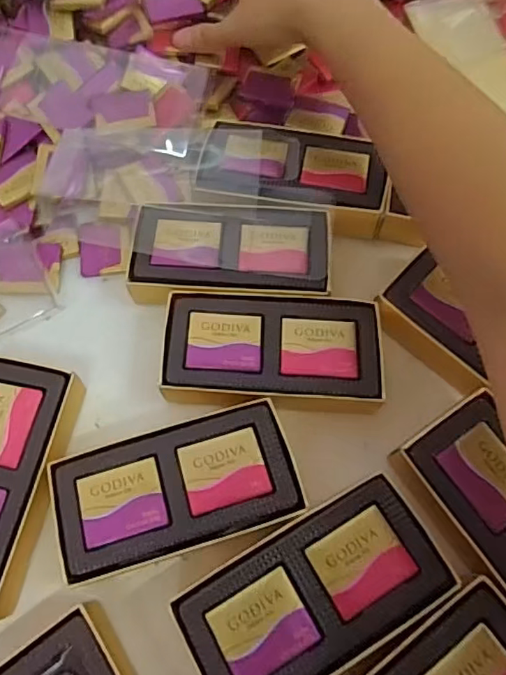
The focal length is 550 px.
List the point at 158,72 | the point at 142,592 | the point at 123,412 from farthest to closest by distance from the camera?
1. the point at 158,72
2. the point at 123,412
3. the point at 142,592

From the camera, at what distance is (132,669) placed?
0.27 metres

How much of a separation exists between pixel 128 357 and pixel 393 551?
0.555ft

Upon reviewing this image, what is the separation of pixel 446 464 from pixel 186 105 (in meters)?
0.27

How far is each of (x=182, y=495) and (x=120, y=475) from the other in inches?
1.26

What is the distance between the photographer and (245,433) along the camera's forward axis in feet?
0.91

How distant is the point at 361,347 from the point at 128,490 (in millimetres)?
137

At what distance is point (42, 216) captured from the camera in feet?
1.10

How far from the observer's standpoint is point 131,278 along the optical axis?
1.002ft

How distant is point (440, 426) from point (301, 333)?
8.1 centimetres

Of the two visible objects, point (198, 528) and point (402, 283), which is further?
point (402, 283)

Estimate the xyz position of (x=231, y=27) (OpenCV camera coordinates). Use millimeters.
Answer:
(-14, -206, 342)

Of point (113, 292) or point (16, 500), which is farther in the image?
point (113, 292)

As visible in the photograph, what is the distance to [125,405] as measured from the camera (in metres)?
0.31

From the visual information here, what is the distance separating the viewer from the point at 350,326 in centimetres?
29.8

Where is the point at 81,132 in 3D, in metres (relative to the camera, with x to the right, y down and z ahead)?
(-0.114, -0.135, 0.341)

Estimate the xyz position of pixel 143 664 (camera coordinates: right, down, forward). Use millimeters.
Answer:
(-51, 149, 268)

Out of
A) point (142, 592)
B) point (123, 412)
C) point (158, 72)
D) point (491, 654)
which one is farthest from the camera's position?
point (158, 72)

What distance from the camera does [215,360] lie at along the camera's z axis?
11.41 inches

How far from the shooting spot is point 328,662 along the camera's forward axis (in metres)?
0.24

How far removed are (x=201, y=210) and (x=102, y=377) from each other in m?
0.11

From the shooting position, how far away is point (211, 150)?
0.33m

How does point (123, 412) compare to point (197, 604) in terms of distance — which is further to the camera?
point (123, 412)
